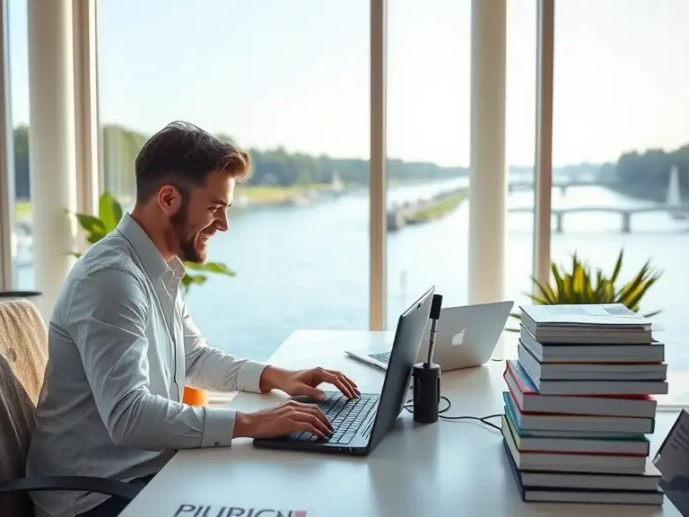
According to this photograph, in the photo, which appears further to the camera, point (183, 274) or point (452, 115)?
point (452, 115)

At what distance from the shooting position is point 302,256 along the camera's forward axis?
408 cm

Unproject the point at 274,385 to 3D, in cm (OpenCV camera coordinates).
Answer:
(-19, 34, 193)

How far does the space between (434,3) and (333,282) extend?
158cm

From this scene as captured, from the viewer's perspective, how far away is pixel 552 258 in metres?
3.96

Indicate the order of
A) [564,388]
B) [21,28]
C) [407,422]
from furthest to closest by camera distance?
[21,28] > [407,422] > [564,388]

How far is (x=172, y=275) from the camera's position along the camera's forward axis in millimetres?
1795

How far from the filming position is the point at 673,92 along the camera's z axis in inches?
153

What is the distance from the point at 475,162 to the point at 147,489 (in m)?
2.91

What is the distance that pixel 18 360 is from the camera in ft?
5.52

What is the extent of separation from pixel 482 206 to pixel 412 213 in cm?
38

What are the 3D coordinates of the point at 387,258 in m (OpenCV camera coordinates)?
(0.23, 0.00, 4.02)

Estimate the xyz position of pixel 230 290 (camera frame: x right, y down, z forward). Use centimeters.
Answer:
(-65, 18, 412)

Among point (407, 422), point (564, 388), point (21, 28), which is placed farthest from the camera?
point (21, 28)

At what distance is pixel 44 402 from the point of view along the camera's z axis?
164 cm

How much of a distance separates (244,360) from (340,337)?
0.68m

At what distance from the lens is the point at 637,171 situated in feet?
13.0

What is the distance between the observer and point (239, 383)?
197cm

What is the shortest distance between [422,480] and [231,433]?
398mm

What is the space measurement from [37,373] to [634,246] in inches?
128

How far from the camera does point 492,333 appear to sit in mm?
2224

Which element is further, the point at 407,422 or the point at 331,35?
the point at 331,35

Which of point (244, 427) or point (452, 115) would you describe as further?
point (452, 115)
